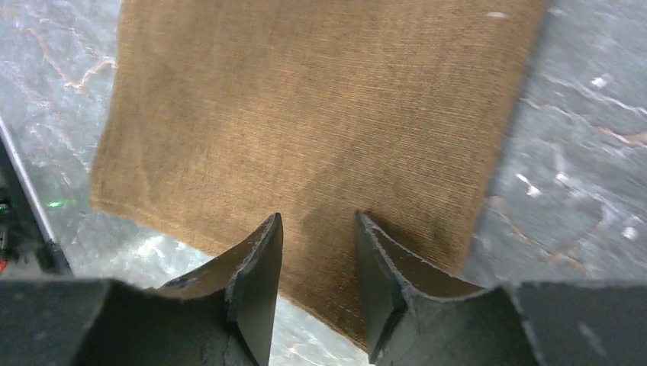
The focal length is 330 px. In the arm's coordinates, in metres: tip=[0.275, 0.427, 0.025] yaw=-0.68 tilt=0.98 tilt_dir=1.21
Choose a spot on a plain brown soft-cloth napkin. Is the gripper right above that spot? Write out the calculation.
Plain brown soft-cloth napkin: pixel (313, 110)
Spot straight below the gripper: (326, 219)
Offset right in the image ≈ -0.007 m
Offset up in the image ≈ 0.053 m
Image right, in the arm's axes = (cos(yaw), sin(yaw)) = (cos(-0.68), sin(-0.68)) = (0.778, -0.629)
Image up, in the arm's axes = (-sin(yaw), cos(yaw)) = (0.629, 0.778)
Move = offset right × image right + offset up × image up = -0.007 × (0.778, -0.629) + 0.053 × (0.629, 0.778) = (0.028, 0.046) m
Goal = tip + move = (0.275, 0.427) + (0.028, 0.046) = (0.303, 0.473) m
Length of the move = √(0.028² + 0.046²) = 0.054 m
Lined up (within 0.02 m)? 0.054 ≥ 0.02, so no
